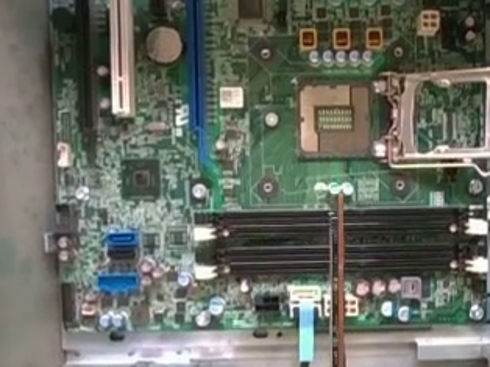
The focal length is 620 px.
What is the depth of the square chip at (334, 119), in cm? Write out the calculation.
True size ≈ 4.0 cm
Endpoints: (334, 85), (334, 156)
Size in pixels = 156 - 85 = 71 px
Depth = focal length * true size / size in pixels = 620 * 4.0 / 71 = 34.9 cm
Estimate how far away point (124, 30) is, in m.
0.332
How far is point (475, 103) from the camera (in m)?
0.350
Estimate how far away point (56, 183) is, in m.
0.349
